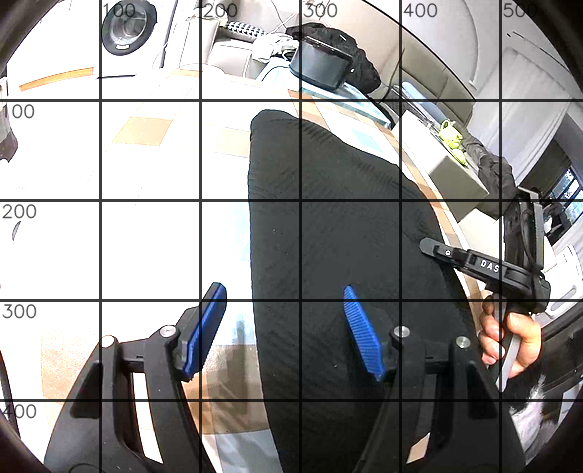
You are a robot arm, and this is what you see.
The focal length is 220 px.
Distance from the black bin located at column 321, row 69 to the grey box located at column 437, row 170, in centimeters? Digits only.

71.1

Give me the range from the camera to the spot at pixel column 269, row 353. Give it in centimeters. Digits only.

10.5

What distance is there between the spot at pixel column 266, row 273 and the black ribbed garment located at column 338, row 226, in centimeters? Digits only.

7.8

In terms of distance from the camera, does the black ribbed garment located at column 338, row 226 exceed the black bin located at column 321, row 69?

no

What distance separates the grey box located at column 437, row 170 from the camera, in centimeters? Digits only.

71.4

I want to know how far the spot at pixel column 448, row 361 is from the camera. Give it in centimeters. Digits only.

4.9

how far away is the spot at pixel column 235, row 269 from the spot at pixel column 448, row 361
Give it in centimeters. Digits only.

16.2

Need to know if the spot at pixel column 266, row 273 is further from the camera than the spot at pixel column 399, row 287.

no

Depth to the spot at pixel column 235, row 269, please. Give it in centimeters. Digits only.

18.0

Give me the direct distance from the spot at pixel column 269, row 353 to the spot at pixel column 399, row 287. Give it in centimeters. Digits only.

12.7

